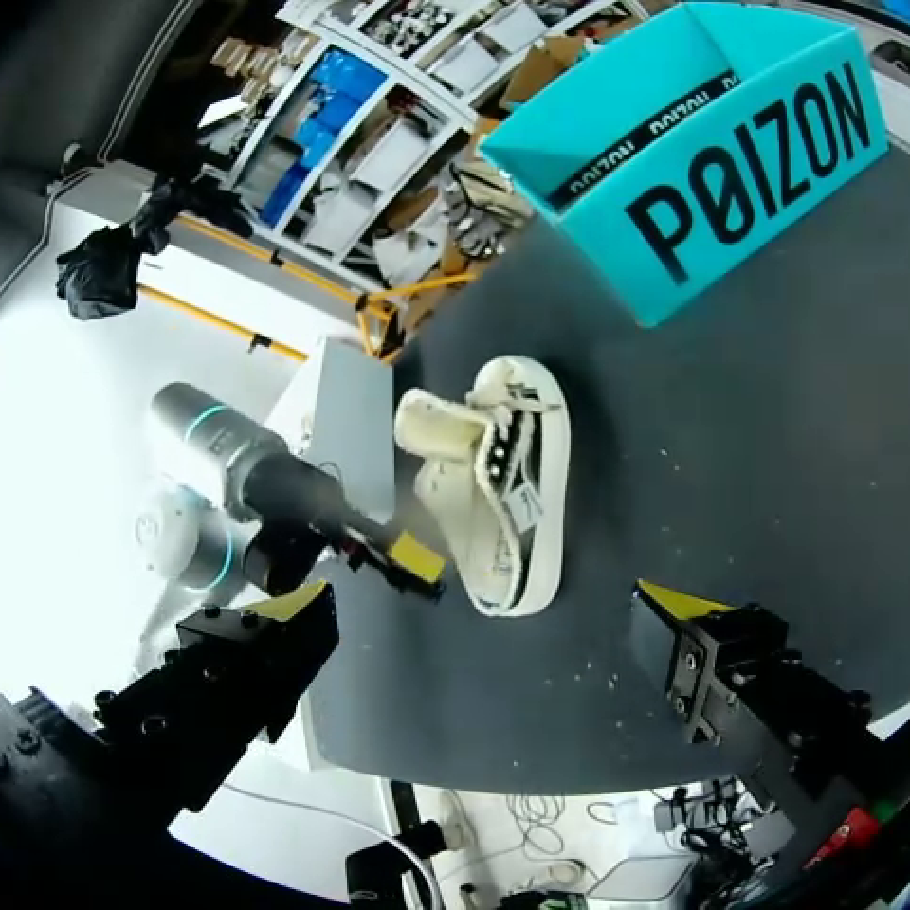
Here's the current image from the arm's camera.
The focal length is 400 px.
real length of the shoe?
Answer: 21.1 centimeters.
Would a 30 centimeters slot accommodate the shoe widthwise?
Answer: Yes.
How do the shoebox and the shoe compare, which is closer to the camera?
Answer: The shoebox.
I need the actual distance from the shoe at (520, 484) to the shoebox at (711, 160), not the on-screen one.
Answer: 31.2 centimeters.
